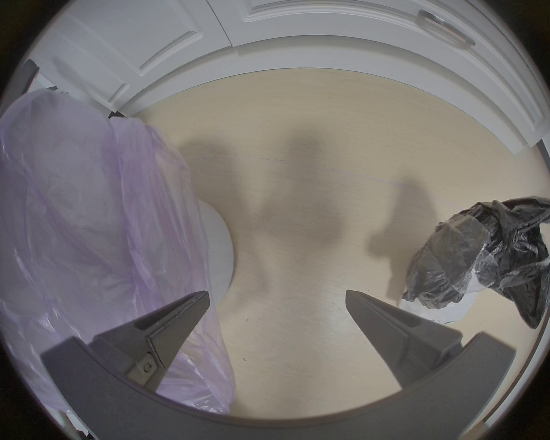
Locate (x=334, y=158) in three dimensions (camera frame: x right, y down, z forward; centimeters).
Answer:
(8.4, -8.6, 18.8)

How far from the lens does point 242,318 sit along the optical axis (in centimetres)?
18.6

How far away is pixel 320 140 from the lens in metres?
0.198

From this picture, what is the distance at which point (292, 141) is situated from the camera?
0.686ft

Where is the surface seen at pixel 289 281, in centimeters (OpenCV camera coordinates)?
(2.0, 7.7, 17.9)

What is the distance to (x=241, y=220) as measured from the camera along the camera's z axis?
209 mm

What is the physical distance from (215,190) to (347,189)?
19.9 centimetres

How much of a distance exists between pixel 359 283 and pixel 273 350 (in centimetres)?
14.8

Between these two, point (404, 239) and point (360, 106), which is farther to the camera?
point (360, 106)

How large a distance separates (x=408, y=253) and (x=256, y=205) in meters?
0.213

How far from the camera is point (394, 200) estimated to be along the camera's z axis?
0.522 feet

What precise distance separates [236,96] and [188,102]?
17.8cm

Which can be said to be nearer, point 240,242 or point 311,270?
point 311,270

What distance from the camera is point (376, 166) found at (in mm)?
172

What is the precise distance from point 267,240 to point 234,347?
177mm

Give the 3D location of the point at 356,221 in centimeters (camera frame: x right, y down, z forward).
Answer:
(10.2, 0.2, 16.9)

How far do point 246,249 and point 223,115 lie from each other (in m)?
0.274

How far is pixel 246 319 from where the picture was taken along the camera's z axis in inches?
7.27

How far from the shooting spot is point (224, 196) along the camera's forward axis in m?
0.224

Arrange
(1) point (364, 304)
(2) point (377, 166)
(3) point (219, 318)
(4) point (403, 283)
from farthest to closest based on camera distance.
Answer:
(3) point (219, 318), (2) point (377, 166), (4) point (403, 283), (1) point (364, 304)

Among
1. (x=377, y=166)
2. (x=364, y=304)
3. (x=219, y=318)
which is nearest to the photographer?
(x=364, y=304)

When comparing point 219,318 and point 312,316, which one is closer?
point 312,316

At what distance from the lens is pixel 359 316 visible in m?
0.075
